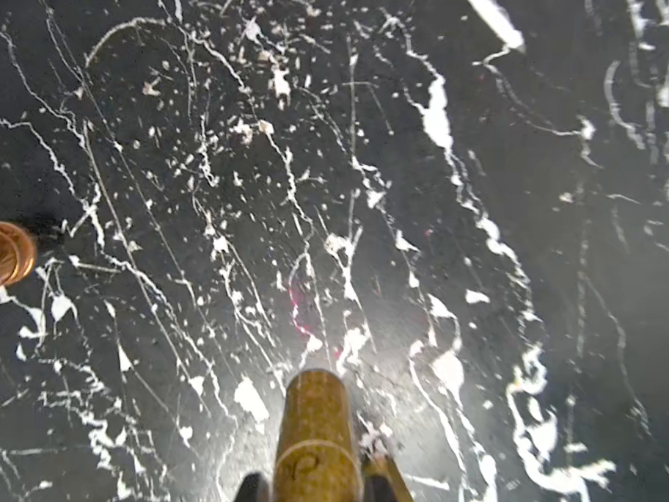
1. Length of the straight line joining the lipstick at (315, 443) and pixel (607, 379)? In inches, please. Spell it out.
Eight inches
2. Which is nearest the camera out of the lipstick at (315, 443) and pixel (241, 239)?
The lipstick at (315, 443)
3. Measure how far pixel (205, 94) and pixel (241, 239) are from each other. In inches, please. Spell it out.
Two inches
